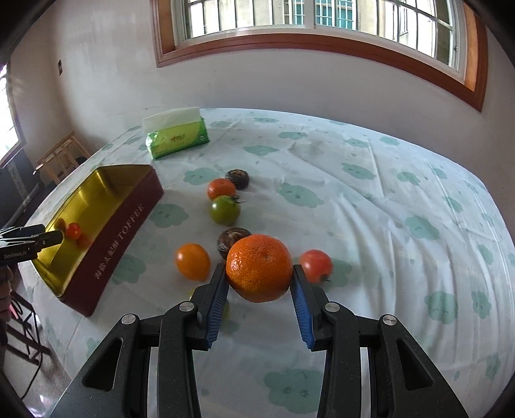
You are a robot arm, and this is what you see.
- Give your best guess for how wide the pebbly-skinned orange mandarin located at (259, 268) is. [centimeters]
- Maybe 3.7 centimeters.
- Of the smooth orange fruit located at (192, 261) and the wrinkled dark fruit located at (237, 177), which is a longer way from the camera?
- Looks like the wrinkled dark fruit.
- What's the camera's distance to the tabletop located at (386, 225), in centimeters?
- It's 22.7 centimeters away.
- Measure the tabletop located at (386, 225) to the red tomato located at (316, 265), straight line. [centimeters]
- About 13.6 centimeters apart.
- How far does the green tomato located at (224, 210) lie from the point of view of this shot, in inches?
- Looks like 8.8 inches.
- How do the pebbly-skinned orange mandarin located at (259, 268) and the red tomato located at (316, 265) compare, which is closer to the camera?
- The pebbly-skinned orange mandarin is closer to the camera.
